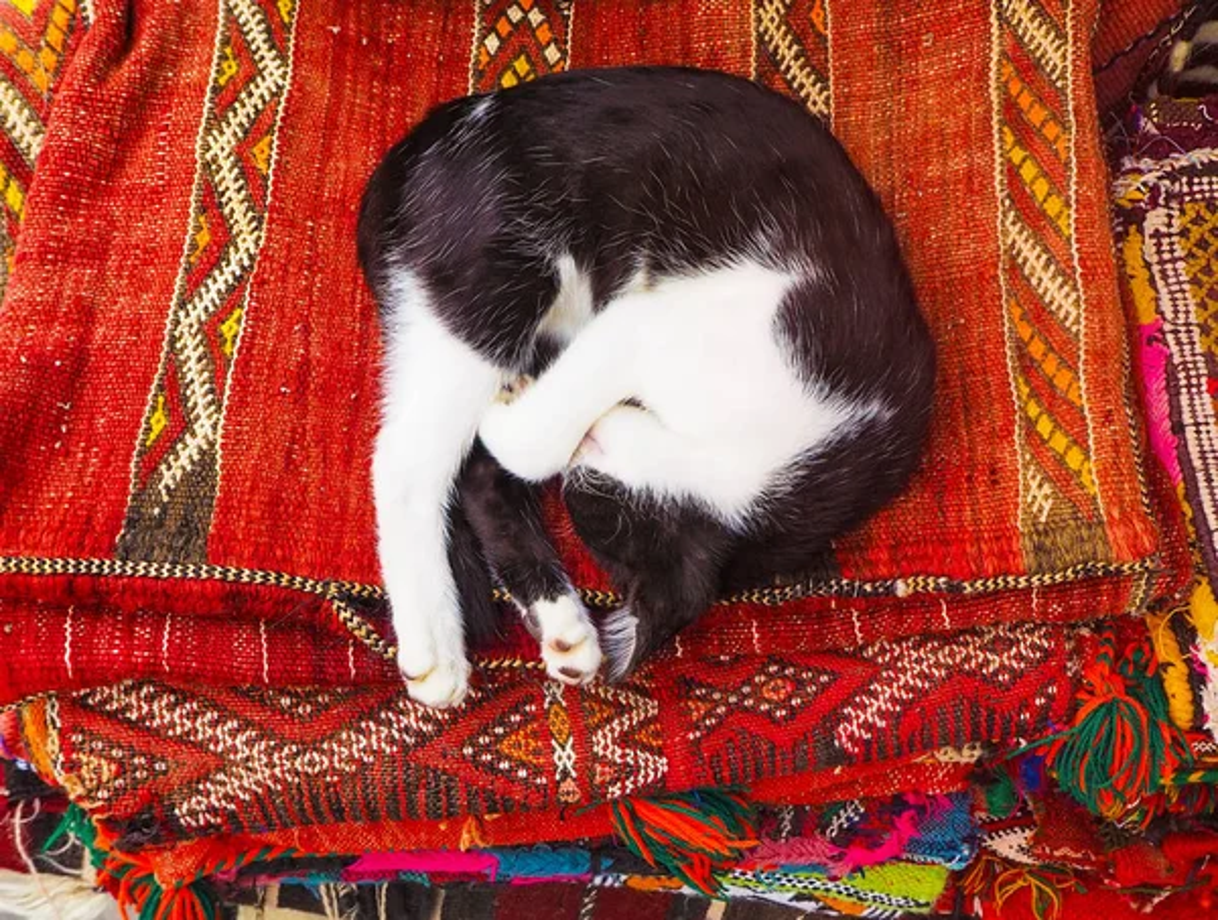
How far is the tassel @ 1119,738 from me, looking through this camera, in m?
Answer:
0.803 meters.
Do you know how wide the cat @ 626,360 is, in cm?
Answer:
33.7 centimeters.
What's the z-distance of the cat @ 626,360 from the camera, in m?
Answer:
0.763 meters.
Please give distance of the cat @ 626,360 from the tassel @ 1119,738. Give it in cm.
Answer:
36.1 centimeters.
